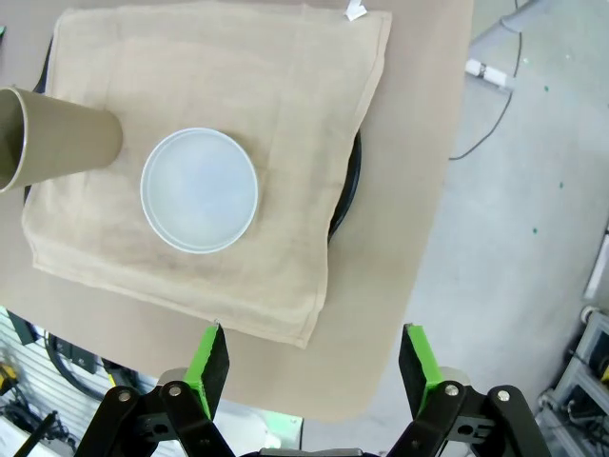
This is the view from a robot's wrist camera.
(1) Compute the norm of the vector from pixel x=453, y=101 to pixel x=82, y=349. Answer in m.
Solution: 0.746 metres
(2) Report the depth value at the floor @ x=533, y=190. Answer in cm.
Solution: 119.8 centimetres
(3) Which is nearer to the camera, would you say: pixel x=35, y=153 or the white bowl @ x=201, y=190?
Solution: Pixel x=35, y=153
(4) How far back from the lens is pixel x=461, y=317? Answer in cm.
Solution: 132.8 centimetres
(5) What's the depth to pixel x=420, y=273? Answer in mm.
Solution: 1296 millimetres
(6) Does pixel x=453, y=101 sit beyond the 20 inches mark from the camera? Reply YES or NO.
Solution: NO
